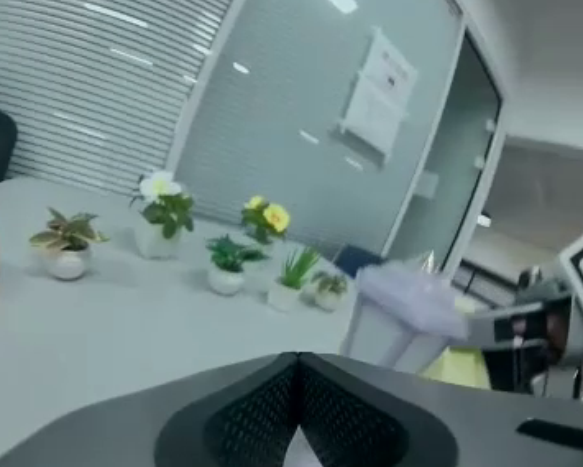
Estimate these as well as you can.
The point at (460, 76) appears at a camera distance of 1.726 m.
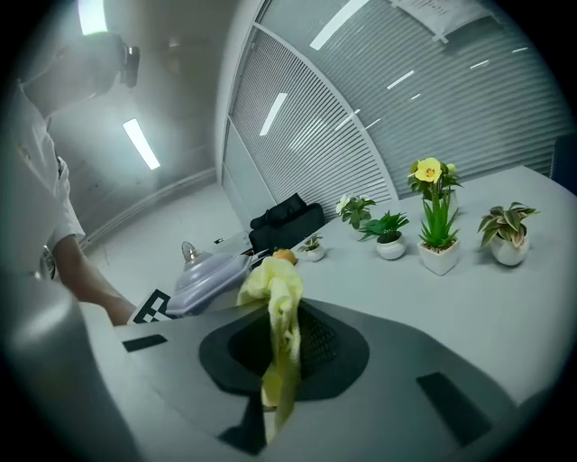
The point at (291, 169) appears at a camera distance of 1.072 m.
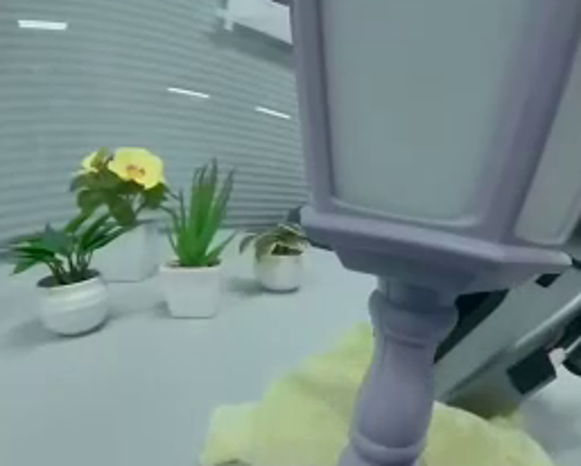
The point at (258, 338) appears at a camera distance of 0.268 m.
